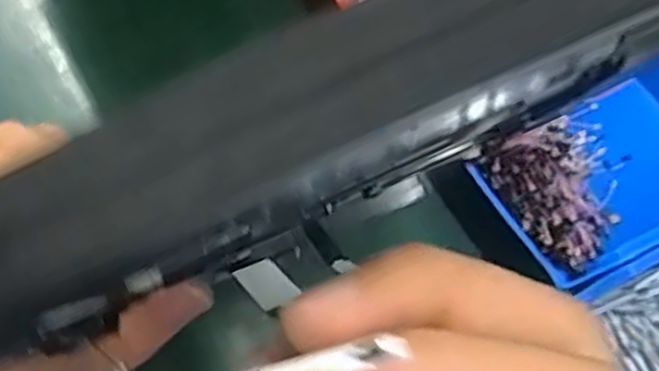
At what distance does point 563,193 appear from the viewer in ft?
1.22

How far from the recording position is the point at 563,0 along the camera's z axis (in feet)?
0.40

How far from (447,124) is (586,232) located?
26.4 cm

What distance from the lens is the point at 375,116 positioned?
11.8cm

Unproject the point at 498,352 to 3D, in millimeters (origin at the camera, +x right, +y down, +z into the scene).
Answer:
(22, 24, 109)

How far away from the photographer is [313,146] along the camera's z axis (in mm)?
116

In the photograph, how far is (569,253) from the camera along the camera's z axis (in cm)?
36.1

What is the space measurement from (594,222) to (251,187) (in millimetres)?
288

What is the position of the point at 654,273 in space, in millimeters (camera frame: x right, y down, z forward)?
(150, 44, 403)

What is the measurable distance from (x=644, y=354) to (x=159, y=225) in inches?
12.74

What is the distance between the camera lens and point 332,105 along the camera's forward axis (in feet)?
0.39

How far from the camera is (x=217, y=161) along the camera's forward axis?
0.12m

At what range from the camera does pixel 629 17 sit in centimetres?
12.3

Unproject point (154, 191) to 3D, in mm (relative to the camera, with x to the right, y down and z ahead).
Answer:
(-28, 1, 113)

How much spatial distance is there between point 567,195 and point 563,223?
1.5 centimetres

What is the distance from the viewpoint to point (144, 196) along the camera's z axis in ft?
0.37

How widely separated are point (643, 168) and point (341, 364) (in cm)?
35.4

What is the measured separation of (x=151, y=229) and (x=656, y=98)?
14.01 inches
